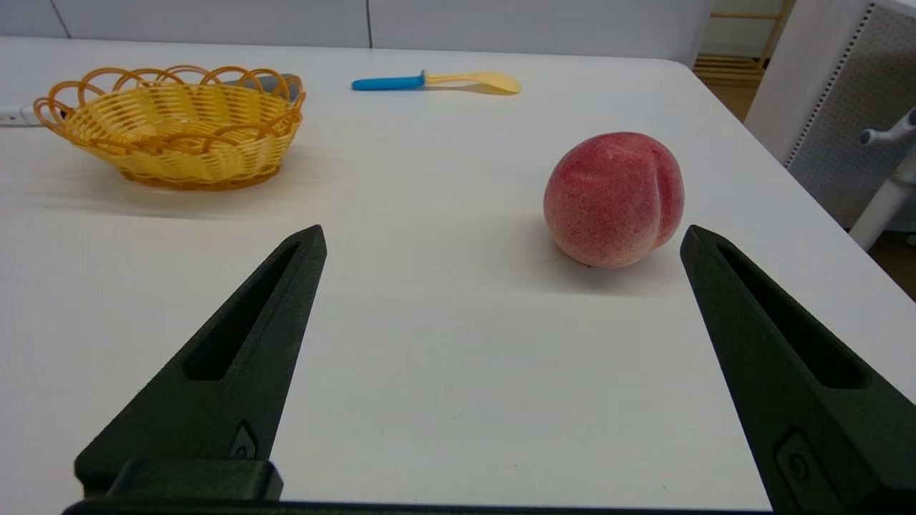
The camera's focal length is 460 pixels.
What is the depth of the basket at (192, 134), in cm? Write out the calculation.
Real size ≈ 17.6 cm
Edge pixels: (43, 123), (295, 130)
Size in the image = √((295 − 43)² + (130 − 123)²) = 252 px
Distance from the camera = focal length × real size ÷ size in the image = 460 × 17.6 ÷ 252 = 32.1 cm
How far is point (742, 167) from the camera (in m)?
0.42
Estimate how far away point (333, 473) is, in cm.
22.4
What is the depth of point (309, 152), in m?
0.42
